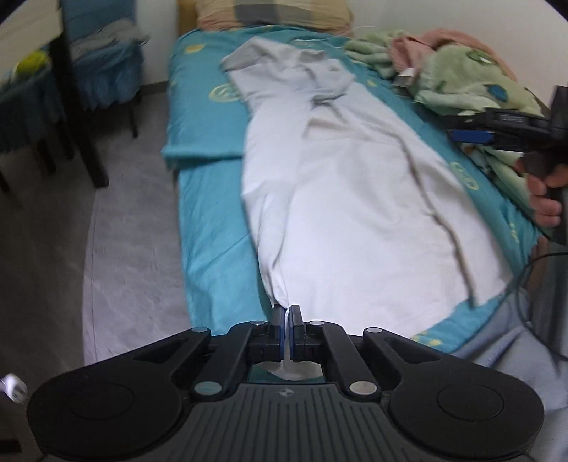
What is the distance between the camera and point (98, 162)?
about 27.1 inches
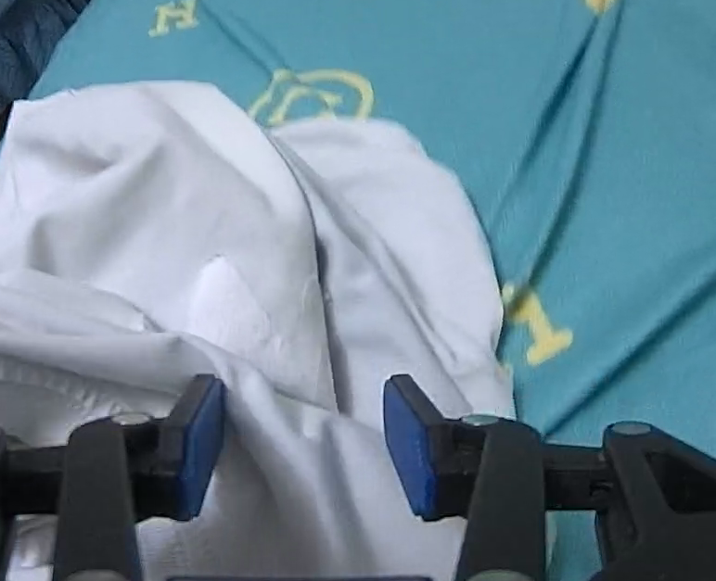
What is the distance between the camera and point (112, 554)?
about 2.5 inches
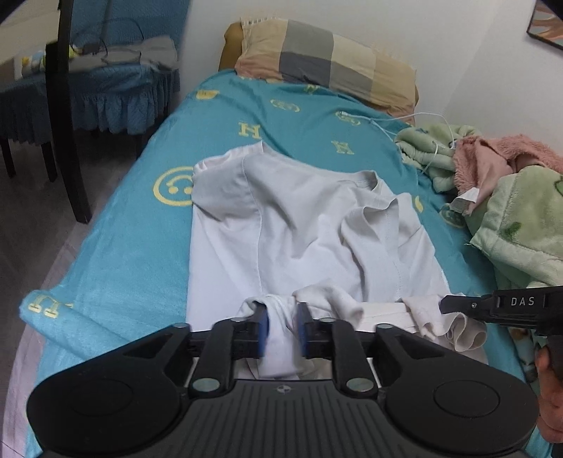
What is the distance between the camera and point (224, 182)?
about 9.3 inches
